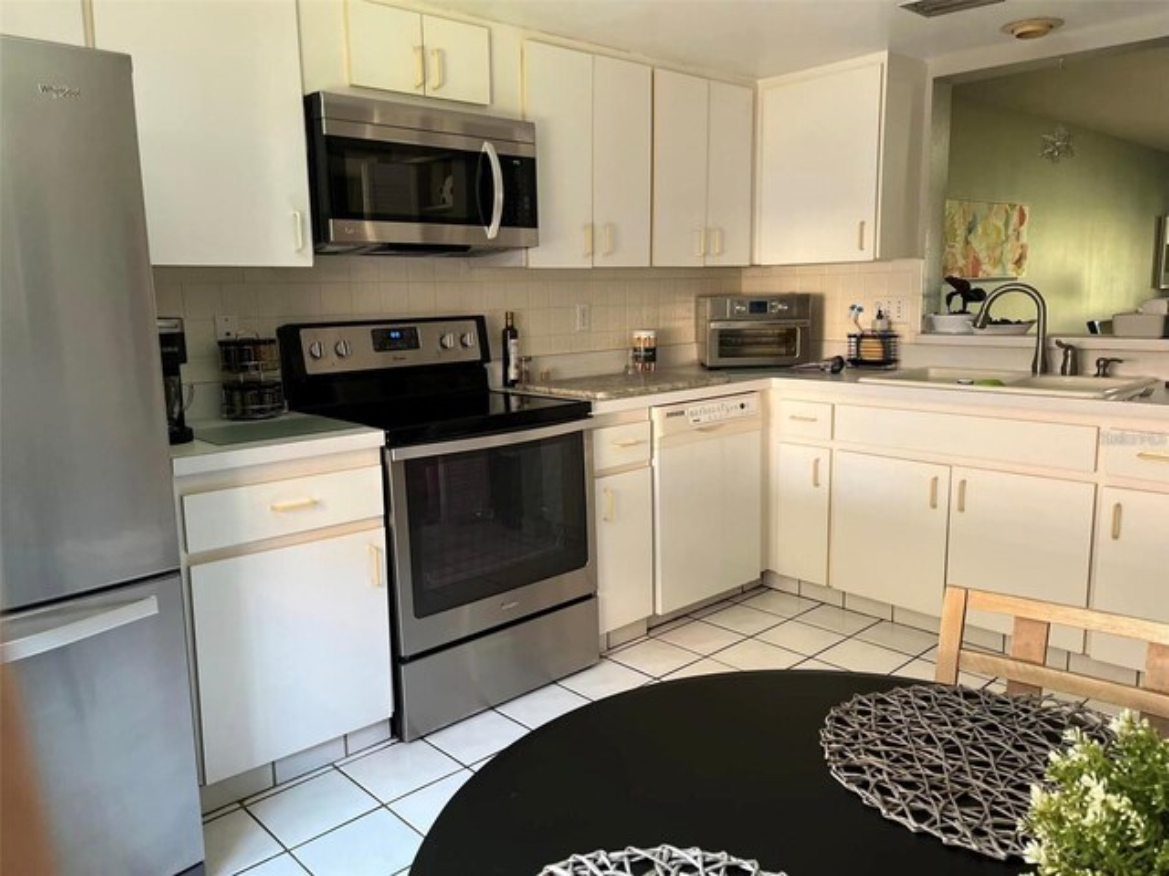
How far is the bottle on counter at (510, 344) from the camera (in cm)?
336.9
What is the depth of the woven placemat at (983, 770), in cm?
106.4
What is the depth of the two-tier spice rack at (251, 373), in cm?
265.2
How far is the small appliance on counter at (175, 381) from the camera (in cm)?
225.0
